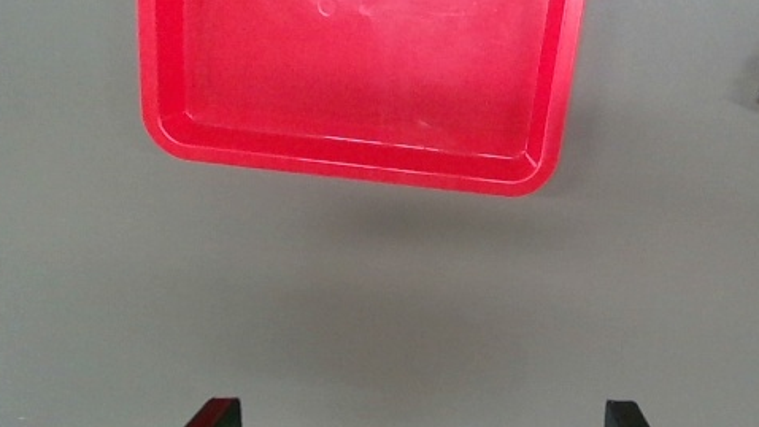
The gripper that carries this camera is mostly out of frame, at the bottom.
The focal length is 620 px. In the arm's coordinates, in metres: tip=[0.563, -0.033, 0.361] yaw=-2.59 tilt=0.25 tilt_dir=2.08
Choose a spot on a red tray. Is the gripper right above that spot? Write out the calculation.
Red tray: pixel (366, 2)
Where the gripper would land: (454, 110)
Offset right in the image ~ -0.068 m
Offset up in the image ~ 0.089 m
Image right, in the arm's axes = (cos(yaw), sin(yaw)) = (cos(-2.59), sin(-2.59)) = (-0.852, -0.524)
Image up, in the arm's axes = (-sin(yaw), cos(yaw)) = (0.524, -0.852)
Move = offset right * image right + offset up * image up = -0.068 * (-0.852, -0.524) + 0.089 * (0.524, -0.852) = (0.105, -0.040) m
Target = tip + move = (0.563, -0.033) + (0.105, -0.040) = (0.668, -0.073) m
Length of the move = sqrt(0.105**2 + (-0.040)**2) = 0.112 m
Lined up (within 0.02 m)? 0.112 >= 0.02, so no
